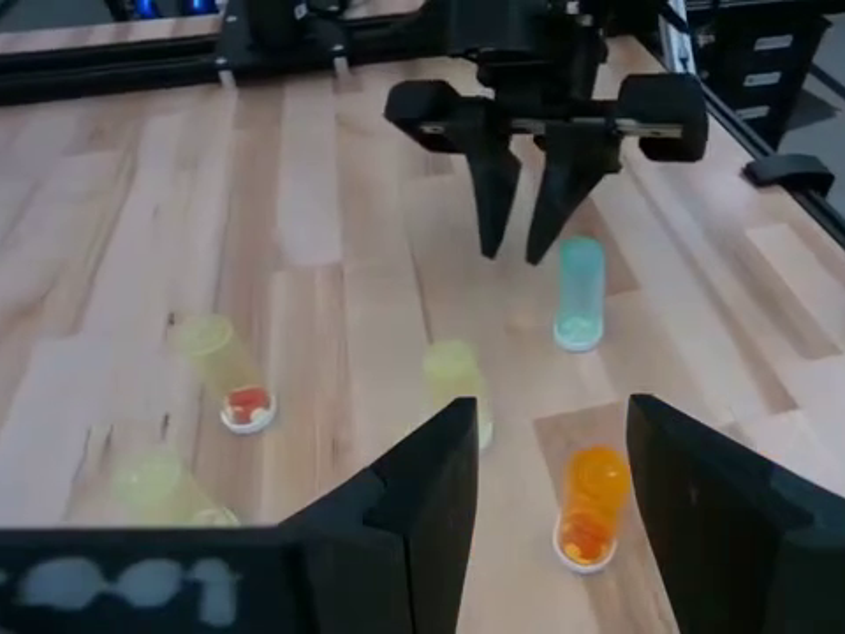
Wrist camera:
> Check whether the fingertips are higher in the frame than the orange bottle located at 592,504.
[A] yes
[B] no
[A] yes
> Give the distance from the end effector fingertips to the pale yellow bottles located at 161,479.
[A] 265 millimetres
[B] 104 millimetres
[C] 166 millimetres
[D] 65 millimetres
[C] 166 millimetres
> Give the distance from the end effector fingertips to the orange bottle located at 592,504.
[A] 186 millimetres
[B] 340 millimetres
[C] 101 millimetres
[C] 101 millimetres
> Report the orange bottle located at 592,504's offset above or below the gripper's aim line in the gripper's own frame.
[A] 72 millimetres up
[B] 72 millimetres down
[B] 72 millimetres down
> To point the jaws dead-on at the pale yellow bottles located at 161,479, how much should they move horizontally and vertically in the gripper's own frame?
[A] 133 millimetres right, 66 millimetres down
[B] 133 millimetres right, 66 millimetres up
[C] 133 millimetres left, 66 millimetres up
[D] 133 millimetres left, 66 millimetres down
[D] 133 millimetres left, 66 millimetres down
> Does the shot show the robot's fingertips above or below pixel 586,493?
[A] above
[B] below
[A] above
